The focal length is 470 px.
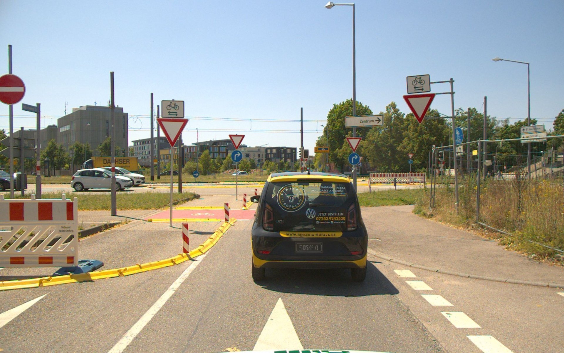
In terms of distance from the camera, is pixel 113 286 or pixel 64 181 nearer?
pixel 113 286

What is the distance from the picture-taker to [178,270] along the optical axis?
7.29 m

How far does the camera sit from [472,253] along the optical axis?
8427 mm

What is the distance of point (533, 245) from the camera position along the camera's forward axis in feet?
26.9

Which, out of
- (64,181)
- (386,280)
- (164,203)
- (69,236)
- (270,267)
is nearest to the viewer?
(270,267)

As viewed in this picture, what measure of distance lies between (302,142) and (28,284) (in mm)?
54712

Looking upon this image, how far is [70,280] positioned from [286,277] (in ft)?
10.3

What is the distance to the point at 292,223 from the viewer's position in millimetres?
6095

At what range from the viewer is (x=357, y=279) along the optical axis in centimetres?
652

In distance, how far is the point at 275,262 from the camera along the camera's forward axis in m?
6.03

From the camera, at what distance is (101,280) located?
22.7 feet

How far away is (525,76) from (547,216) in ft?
110

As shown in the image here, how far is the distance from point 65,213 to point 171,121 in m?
6.07

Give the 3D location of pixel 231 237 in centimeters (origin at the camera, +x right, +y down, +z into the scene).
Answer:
(-128, 139, 1091)

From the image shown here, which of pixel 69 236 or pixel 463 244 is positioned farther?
pixel 69 236

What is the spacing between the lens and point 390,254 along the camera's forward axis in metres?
8.59

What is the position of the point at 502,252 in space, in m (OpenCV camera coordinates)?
(3.77, 1.32, 8.29)

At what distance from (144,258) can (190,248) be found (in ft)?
2.88

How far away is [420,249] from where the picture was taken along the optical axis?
891 cm

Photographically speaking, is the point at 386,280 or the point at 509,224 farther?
the point at 509,224

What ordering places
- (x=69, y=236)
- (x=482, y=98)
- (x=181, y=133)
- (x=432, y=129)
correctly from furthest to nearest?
(x=432, y=129)
(x=482, y=98)
(x=181, y=133)
(x=69, y=236)

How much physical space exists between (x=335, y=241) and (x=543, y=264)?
3699mm

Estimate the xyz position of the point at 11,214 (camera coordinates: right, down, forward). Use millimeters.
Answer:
(-4135, 581, 7126)
